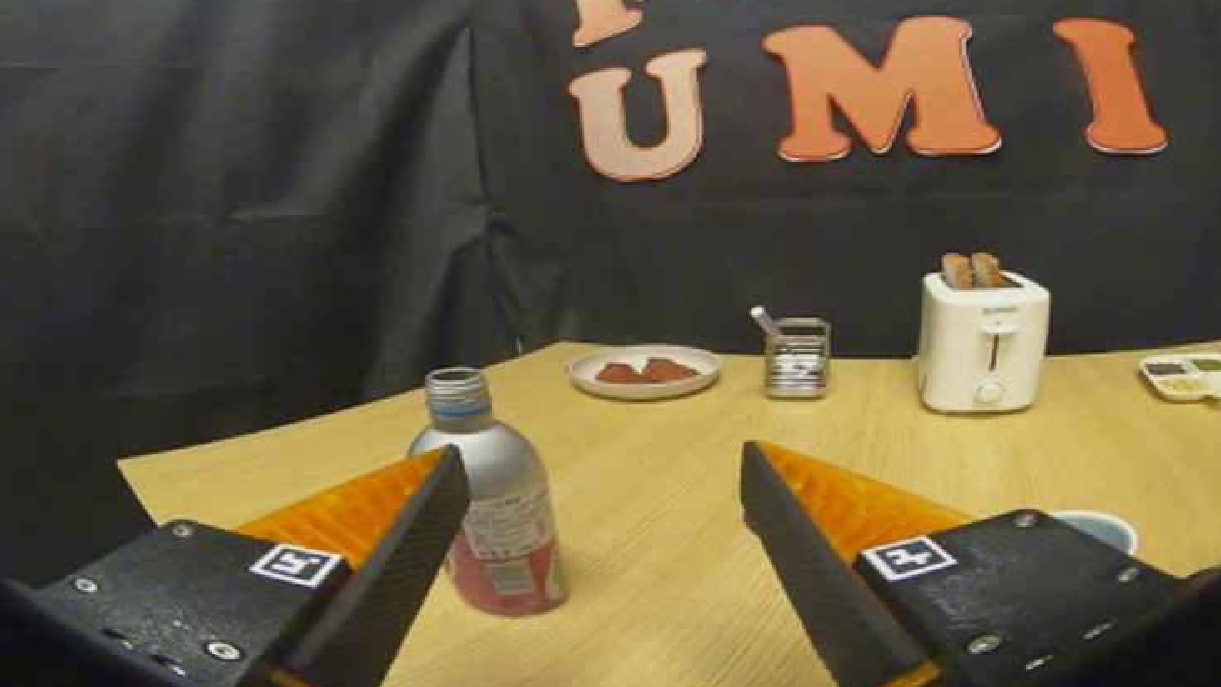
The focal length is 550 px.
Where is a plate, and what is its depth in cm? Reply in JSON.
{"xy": [664, 352], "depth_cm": 91.0}
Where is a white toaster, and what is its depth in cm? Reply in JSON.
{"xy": [983, 322], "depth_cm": 46.4}
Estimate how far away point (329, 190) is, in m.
1.142
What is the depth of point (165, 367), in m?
0.840
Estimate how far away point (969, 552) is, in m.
0.064
